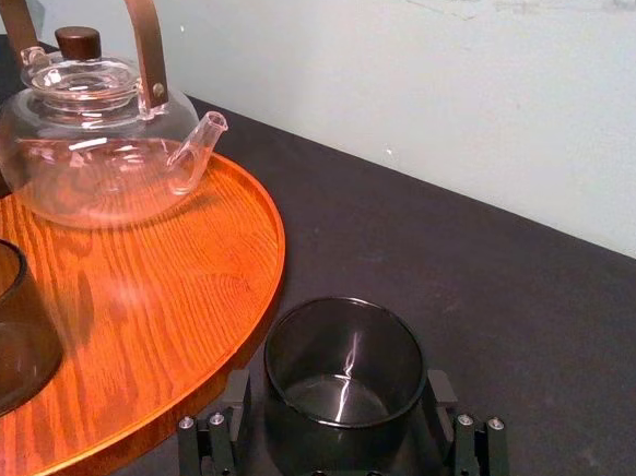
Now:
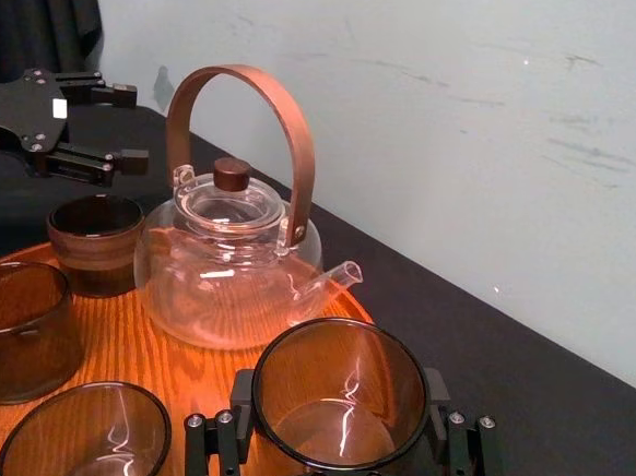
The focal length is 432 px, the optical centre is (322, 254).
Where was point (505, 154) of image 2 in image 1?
[373, 6]
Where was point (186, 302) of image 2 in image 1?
[61, 183]
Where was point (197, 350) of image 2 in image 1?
[84, 233]
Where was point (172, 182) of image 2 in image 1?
[22, 66]
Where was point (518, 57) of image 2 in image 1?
out of view
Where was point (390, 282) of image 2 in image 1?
[287, 159]
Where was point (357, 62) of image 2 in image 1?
out of view
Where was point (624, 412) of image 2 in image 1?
[501, 231]
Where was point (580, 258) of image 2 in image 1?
[454, 99]
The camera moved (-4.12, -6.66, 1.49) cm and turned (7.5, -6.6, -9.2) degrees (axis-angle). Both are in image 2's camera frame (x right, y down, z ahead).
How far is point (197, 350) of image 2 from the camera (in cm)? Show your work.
Same point in image 1: (84, 233)
Lens distortion: small
Corrected for the turn = (84, 233) rotated by (-7.5, 6.6, 9.2) degrees = (147, 257)
Parallax in y = 257 − 350 = -93 px
Pixels from centre = 257 − 254 = 3 px
Depth = (focal length × move down − pixels from centre × move ahead) / parallax = (432 × (-6.66) − 3 × 1.49) / (-93) = (-2877.12 − 4.47) / (-93) = -2881.59 / (-93) = 31.0 cm
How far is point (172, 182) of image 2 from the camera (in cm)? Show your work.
Same point in image 1: (22, 66)
Lens distortion: small
Corrected for the turn = (22, 66) rotated by (-7.5, 6.6, 9.2) degrees = (128, 103)
Parallax in y = 103 − 182 = -79 px
Pixels from centre = 103 − 254 = -151 px
Depth = (focal length × move down − pixels from centre × move ahead) / parallax = (432 × (-6.66) − (-151) × 1.49) / (-79) = (-2877.12 − (-224.99)) / (-79) = -2652.13 / (-79) = 33.6 cm
